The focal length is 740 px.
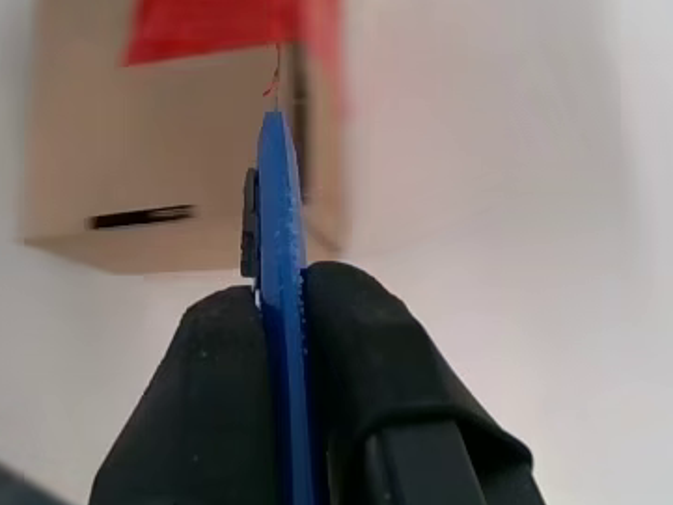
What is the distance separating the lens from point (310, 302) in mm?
82

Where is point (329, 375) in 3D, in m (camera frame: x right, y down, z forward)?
(-0.001, 0.012, 0.071)

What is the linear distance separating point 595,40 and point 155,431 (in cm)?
23.0

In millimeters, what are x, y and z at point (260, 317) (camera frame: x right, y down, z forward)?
(-9, 7, 81)

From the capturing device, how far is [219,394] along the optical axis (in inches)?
2.54

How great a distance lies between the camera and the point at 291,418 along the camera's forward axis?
0.07 m

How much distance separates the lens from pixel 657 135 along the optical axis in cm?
23.9

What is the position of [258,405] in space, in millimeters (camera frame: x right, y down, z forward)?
(-7, 14, 65)

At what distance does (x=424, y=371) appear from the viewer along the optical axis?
6.7cm

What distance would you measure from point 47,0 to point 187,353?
0.19 meters

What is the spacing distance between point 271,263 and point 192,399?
0.095 feet

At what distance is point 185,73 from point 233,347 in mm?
146

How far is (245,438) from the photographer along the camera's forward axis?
0.200 feet

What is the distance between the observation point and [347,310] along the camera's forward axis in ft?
0.25

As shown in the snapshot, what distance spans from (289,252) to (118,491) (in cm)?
4.1

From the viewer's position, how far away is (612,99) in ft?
0.80

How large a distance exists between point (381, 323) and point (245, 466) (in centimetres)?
2.1

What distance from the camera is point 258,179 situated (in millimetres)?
107
